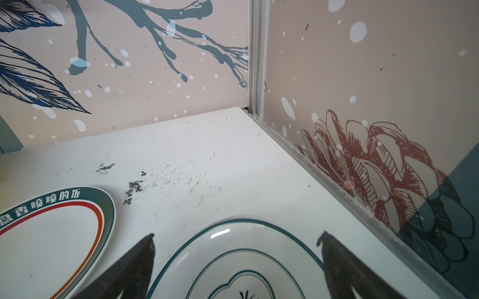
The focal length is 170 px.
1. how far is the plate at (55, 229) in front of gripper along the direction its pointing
It's 93 mm.
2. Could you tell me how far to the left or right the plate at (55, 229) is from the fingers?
Best guess: 240 mm to the left.
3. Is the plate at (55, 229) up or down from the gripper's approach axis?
It's down.
